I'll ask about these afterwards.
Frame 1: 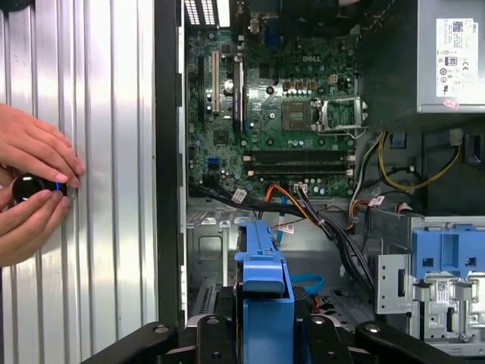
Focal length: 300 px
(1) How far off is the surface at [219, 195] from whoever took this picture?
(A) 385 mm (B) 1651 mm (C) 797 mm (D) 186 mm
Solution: (A) 385 mm
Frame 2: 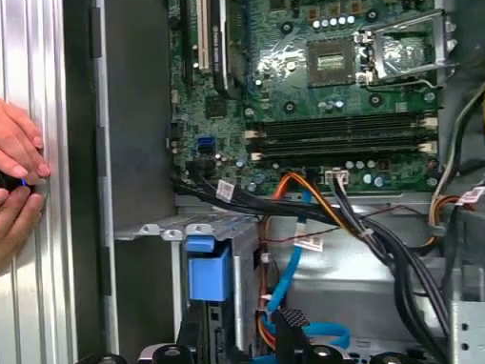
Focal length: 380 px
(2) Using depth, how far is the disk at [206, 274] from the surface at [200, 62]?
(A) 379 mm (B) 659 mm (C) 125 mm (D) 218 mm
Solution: (D) 218 mm
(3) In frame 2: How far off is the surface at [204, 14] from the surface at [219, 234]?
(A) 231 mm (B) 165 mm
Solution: (A) 231 mm
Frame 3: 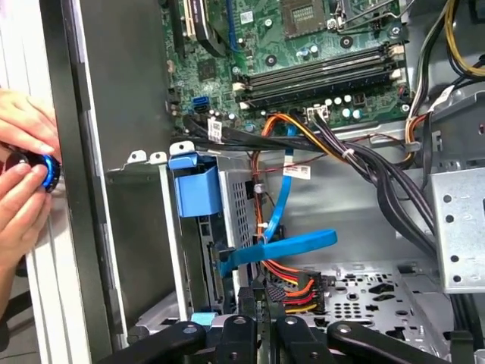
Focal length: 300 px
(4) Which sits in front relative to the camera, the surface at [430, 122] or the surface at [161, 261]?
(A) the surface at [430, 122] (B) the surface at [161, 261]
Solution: (A) the surface at [430, 122]
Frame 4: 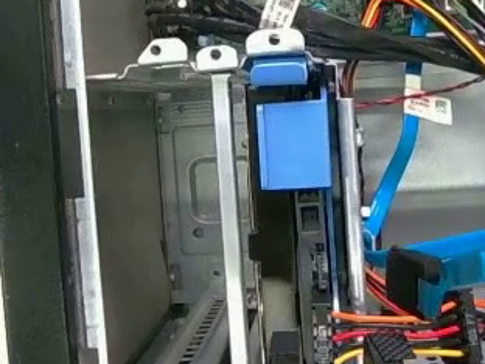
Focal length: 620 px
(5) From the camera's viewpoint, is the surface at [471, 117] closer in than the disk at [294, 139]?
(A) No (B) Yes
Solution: (A) No
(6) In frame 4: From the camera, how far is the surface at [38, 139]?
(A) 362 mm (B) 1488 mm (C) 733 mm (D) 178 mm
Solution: (D) 178 mm
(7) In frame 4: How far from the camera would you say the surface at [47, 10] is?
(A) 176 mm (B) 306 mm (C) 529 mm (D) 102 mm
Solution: (A) 176 mm
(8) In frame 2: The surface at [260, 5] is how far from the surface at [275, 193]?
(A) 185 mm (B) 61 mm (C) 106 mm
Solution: (A) 185 mm
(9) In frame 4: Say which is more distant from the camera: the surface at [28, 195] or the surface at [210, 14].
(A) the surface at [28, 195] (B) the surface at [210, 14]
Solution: (B) the surface at [210, 14]
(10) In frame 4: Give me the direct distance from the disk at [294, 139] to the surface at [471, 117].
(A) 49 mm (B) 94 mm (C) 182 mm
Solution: (C) 182 mm
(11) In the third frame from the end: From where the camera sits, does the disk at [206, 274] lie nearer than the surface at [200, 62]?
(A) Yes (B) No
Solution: (A) Yes
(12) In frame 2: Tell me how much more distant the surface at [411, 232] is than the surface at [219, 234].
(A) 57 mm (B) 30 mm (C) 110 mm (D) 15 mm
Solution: (C) 110 mm
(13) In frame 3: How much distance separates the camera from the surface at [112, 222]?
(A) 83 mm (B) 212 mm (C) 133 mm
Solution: (B) 212 mm
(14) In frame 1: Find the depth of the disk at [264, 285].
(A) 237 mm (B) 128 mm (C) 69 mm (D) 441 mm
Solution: (B) 128 mm
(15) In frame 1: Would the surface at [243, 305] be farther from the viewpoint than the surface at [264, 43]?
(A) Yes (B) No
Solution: (B) No
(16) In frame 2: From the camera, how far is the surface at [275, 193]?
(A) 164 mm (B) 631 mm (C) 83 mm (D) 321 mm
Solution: (D) 321 mm
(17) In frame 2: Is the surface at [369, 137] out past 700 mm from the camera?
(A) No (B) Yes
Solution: (A) No
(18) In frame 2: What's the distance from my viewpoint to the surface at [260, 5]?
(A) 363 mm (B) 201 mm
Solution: (A) 363 mm
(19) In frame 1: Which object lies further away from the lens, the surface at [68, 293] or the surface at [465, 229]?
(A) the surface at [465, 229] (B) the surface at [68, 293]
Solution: (B) the surface at [68, 293]
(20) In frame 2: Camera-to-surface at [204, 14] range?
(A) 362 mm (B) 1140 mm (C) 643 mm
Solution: (A) 362 mm
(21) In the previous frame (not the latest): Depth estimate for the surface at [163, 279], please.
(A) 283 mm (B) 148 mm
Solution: (A) 283 mm
